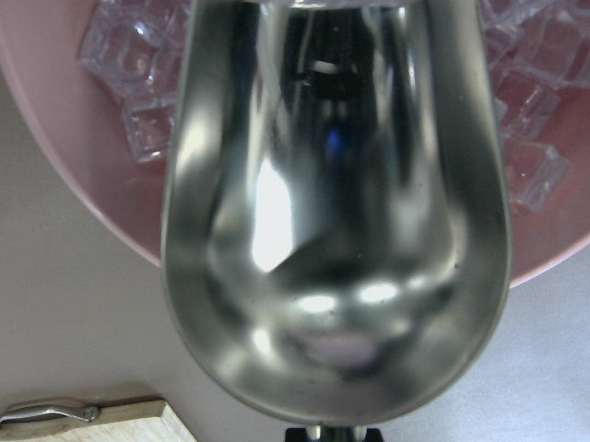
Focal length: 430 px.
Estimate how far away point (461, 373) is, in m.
0.129
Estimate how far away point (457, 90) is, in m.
0.125
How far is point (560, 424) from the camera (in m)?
0.377
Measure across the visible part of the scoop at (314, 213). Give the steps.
True size ≈ 9.8 cm
Edge pixels: (163, 213), (507, 213)
Size in the image = 507 - 163 = 344 px
